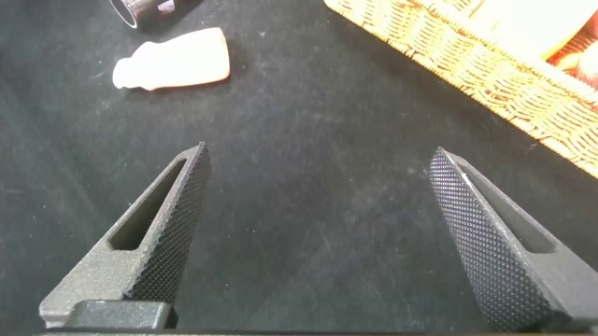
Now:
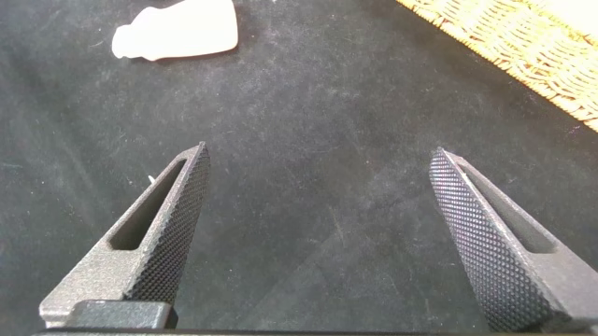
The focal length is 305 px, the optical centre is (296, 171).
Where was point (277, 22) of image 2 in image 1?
[266, 55]
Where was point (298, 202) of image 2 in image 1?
[288, 219]
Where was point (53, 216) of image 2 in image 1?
[55, 238]
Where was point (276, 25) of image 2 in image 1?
[264, 57]
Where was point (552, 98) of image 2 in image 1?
[511, 119]
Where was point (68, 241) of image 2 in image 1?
[69, 262]
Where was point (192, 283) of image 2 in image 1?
[189, 298]
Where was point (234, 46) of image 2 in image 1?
[226, 75]
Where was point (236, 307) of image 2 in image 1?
[232, 320]
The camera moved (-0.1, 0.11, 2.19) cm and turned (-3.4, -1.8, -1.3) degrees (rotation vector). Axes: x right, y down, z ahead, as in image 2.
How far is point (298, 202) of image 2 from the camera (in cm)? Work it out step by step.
In image 1: (288, 219)
Lens distortion: small
Without the rotation = (288, 219) rotated by (3.4, 1.8, 1.3) degrees = (297, 201)
Parallax in x = 297 − 298 = -1 px, too small to triangulate
Depth ≈ 24.6 cm
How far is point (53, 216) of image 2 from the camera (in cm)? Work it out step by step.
In image 1: (55, 238)
Lens distortion: small
Without the rotation = (55, 238) rotated by (3.4, 1.8, 1.3) degrees = (71, 213)
Parallax in x = 71 − 53 = 18 px
Pixels from centre = 71 − 296 = -225 px
Depth = (focal length × move right − pixels from centre × move ahead) ÷ parallax = (305 × (-0.1) − (-225) × 2.19) ÷ 18 = (-30.5 − (-492.75)) ÷ 18 = 462.25 ÷ 18 = 25.7 cm
